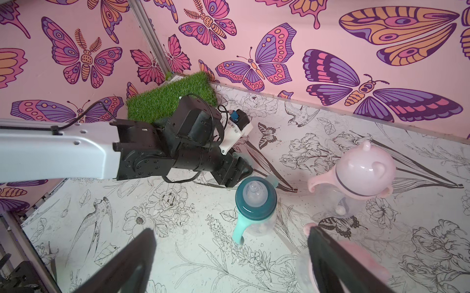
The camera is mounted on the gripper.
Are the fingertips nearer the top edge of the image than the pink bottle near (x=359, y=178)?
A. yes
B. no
B
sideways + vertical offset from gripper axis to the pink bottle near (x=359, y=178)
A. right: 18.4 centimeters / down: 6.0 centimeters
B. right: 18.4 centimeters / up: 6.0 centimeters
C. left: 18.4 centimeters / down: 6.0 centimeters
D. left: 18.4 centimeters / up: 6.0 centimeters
A
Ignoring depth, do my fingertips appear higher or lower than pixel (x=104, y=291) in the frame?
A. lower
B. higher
B
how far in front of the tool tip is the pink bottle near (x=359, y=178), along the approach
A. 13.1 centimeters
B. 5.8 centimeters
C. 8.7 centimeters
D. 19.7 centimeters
A
